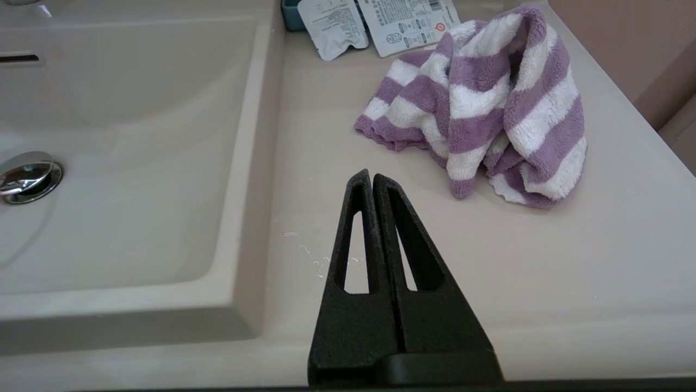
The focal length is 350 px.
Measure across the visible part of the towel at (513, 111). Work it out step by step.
Actual size ≈ 17.2 cm
Edges: (423, 51), (585, 160)
Apparent size = √((585 − 423)² + (160 − 51)²) = 195 px
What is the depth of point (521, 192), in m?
0.296
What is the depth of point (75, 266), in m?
0.327
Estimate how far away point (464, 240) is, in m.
0.278
